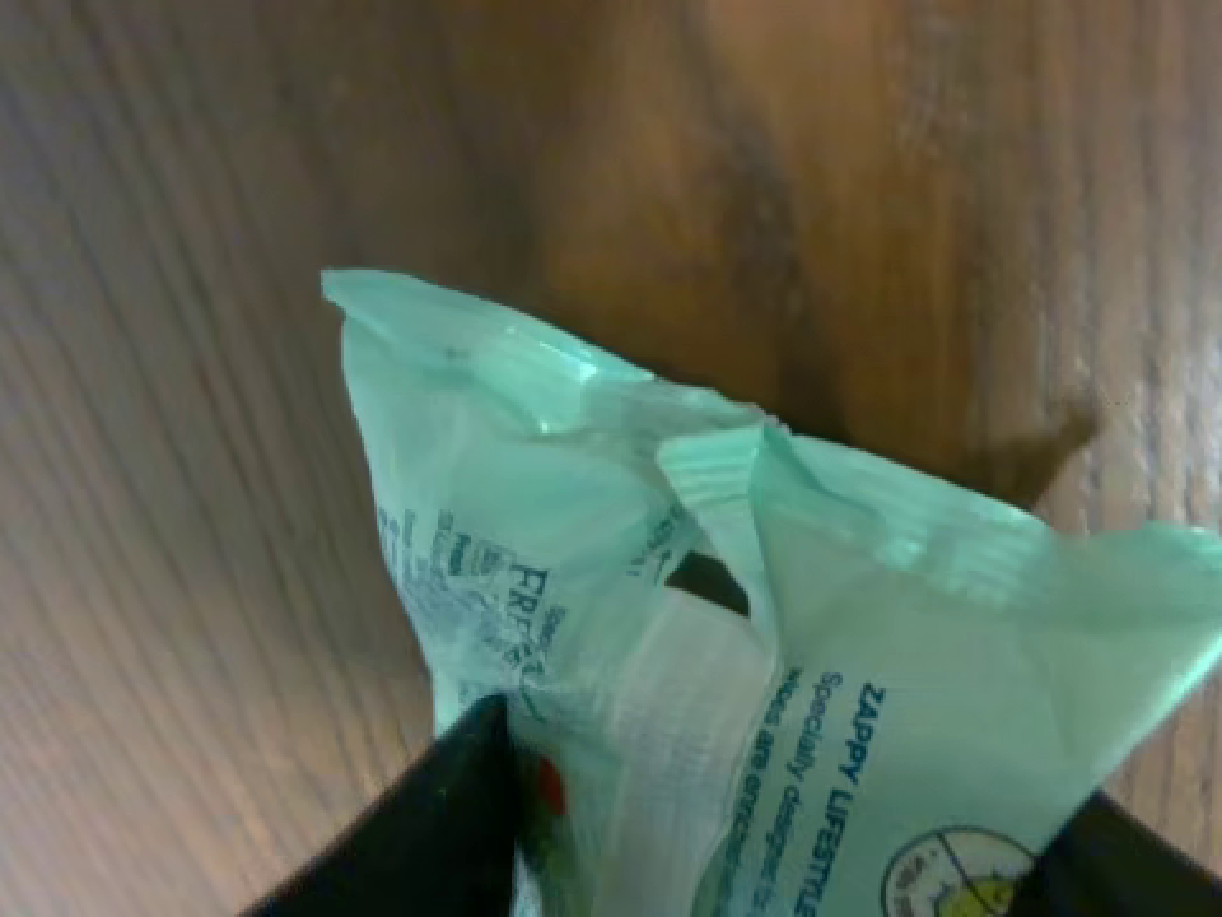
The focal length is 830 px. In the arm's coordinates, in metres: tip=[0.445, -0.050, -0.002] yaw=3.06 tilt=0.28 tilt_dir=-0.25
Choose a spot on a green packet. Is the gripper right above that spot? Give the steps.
Green packet: pixel (828, 755)
Going straight down, the gripper lands at: (713, 758)
Error right in the picture ≈ 0.015 m
Error up in the picture ≈ 0.019 m
Picture right, in the arm's axes = (cos(yaw), sin(yaw)) = (cos(3.06), sin(3.06)) = (-0.997, 0.082)
Picture up, in the arm's axes = (-sin(yaw), cos(yaw)) = (-0.082, -0.997)
Move = error right * picture right + error up * picture up = 0.015 * (-0.997, 0.082) + 0.019 * (-0.082, -0.997) = (-0.017, -0.018) m
Target = tip + move = (0.445, -0.050) + (-0.017, -0.018) = (0.428, -0.068) m
Length of the move = sqrt((-0.017)^2 + (-0.018)^2) = 0.025 m
Lined up (within 0.02 m)? 0.025 >= 0.02, so no
